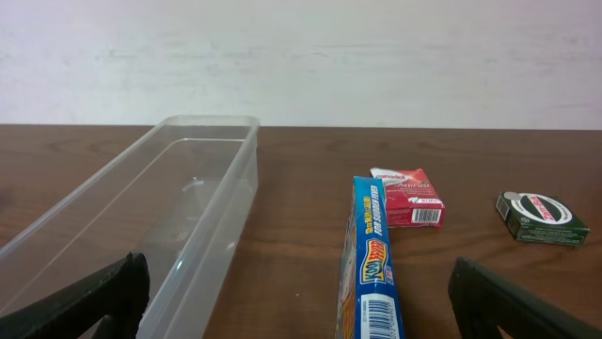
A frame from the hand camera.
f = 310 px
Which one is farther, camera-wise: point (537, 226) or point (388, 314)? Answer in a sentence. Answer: Between point (537, 226) and point (388, 314), the one lying at greater depth is point (537, 226).
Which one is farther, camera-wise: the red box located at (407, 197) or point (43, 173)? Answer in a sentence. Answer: Between the red box located at (407, 197) and point (43, 173), the one lying at greater depth is point (43, 173).
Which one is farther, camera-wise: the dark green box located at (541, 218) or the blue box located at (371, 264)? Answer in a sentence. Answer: Between the dark green box located at (541, 218) and the blue box located at (371, 264), the one lying at greater depth is the dark green box.
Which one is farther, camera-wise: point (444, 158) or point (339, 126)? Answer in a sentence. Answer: Between point (444, 158) and point (339, 126), the one lying at greater depth is point (339, 126).
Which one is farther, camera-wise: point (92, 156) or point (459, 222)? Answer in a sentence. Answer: Between point (92, 156) and point (459, 222), the one lying at greater depth is point (92, 156).
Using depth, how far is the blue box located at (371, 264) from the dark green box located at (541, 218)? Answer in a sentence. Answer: The distance of the blue box located at (371, 264) from the dark green box located at (541, 218) is about 264 millimeters.
